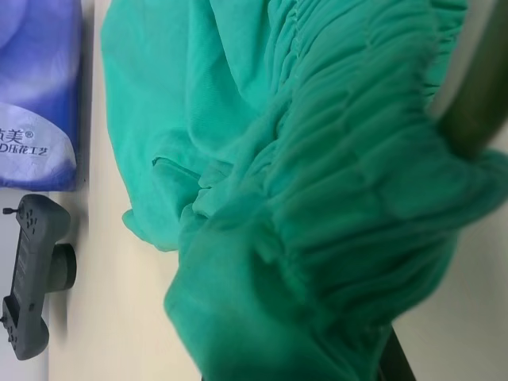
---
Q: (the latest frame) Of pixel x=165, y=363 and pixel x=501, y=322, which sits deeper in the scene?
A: pixel x=165, y=363
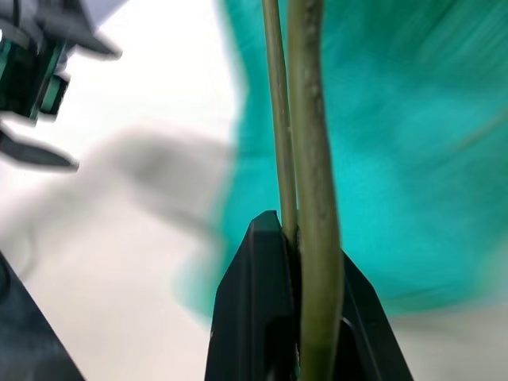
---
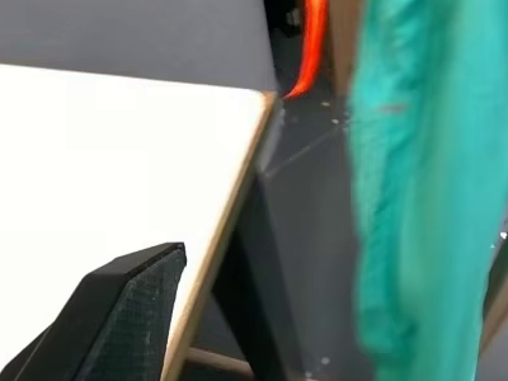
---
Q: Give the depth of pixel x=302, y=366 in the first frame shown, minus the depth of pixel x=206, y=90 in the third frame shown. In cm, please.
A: -27.3 centimetres
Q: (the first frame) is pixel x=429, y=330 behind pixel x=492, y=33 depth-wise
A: yes
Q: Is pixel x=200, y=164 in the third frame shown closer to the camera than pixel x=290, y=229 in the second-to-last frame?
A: no
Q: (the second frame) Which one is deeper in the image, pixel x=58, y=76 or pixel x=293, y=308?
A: pixel x=58, y=76
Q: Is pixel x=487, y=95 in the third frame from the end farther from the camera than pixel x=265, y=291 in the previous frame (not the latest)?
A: yes
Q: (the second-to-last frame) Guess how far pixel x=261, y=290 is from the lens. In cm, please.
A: 6.2 centimetres
